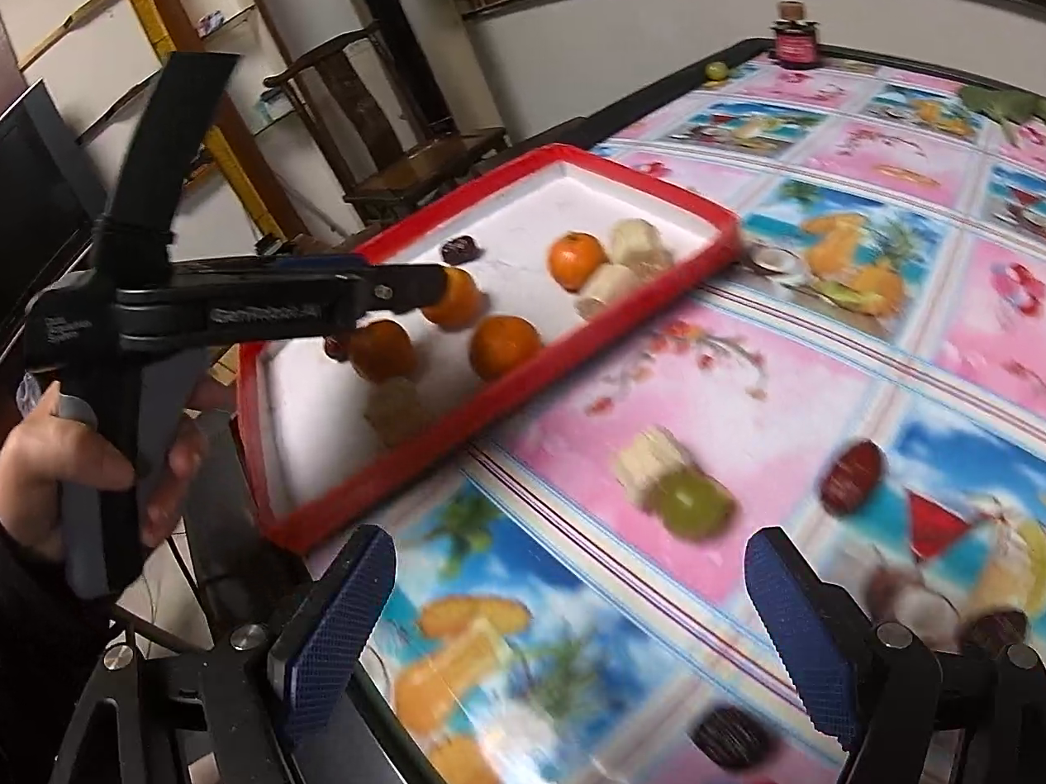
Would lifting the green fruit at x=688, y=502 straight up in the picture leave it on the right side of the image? Yes.
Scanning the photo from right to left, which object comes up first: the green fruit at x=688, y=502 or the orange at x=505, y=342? The green fruit.
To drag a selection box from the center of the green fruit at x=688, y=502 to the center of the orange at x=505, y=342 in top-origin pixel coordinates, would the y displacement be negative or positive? Negative.
